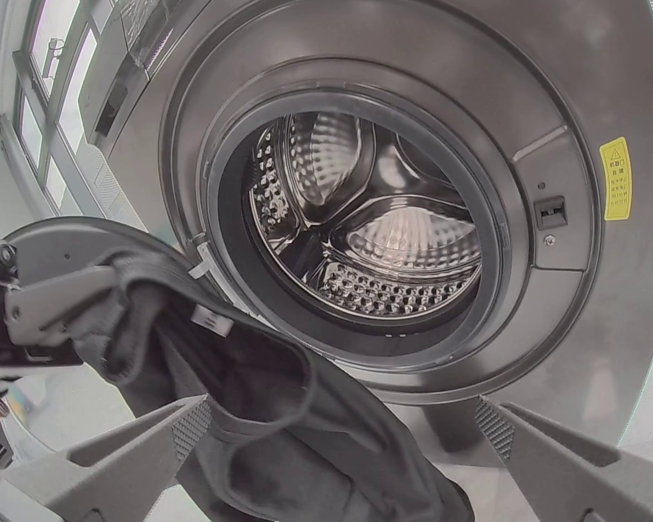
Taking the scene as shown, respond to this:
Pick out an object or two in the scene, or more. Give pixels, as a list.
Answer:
- garment (301, 440)

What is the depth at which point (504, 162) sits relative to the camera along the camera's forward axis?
0.163m

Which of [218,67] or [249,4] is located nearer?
[249,4]

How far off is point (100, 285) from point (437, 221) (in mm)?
512

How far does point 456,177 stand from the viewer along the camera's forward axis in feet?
0.590

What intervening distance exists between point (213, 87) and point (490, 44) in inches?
8.85

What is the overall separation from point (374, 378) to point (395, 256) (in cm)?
27.3

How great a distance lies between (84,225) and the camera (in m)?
0.289

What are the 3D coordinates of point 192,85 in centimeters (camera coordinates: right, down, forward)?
(-12.9, -16.6, 22.8)

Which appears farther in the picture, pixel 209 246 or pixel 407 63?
pixel 209 246

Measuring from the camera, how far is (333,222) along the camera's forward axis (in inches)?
24.63

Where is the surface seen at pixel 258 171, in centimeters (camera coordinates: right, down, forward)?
(-8.4, -11.1, 33.6)

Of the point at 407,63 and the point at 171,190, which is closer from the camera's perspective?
the point at 407,63

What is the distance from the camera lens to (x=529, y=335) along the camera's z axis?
22.1 centimetres

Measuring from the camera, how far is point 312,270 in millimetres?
589

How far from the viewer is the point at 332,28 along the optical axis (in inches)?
6.20

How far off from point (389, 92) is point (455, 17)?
64mm

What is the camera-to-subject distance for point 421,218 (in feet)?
1.701
